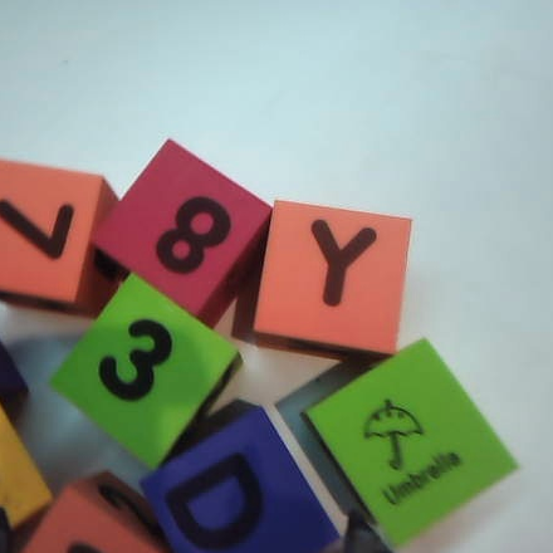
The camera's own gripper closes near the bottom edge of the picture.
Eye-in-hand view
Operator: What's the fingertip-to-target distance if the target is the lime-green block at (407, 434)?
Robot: Something like 12.0 centimetres.
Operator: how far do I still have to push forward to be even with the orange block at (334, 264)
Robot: 12.2 centimetres in the pointing direction.
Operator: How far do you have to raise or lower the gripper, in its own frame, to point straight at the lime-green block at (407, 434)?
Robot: Shift 5.3 centimetres down.
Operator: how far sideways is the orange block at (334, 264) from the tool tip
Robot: Around 4.6 centimetres to the right.
